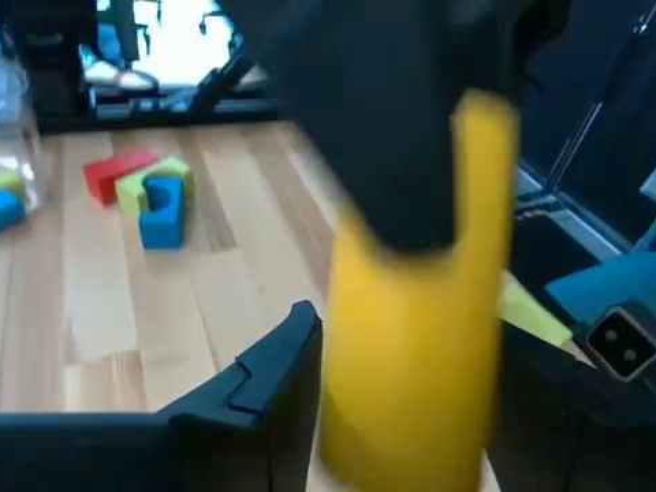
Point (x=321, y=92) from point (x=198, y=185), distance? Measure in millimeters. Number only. 403
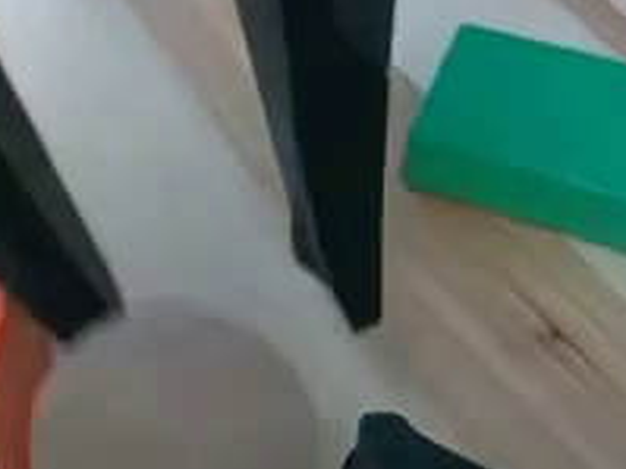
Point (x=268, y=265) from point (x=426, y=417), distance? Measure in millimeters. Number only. 38
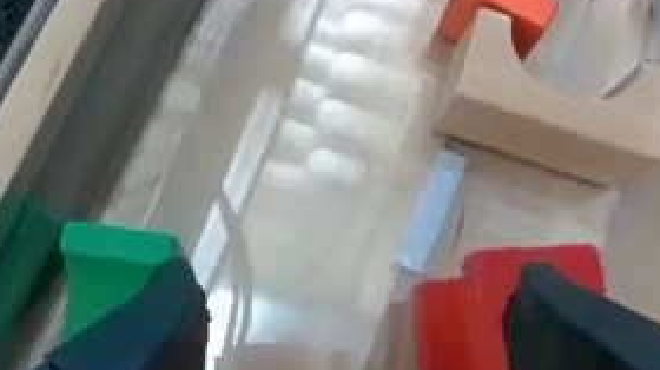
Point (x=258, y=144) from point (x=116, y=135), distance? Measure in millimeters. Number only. 44
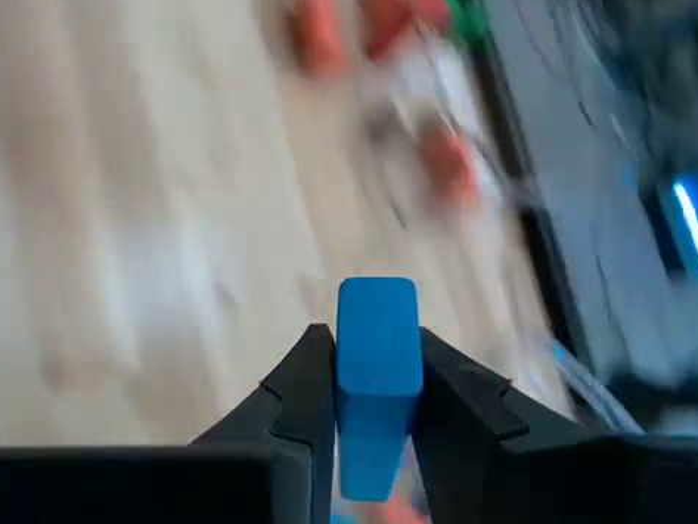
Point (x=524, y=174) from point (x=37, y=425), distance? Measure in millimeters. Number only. 428
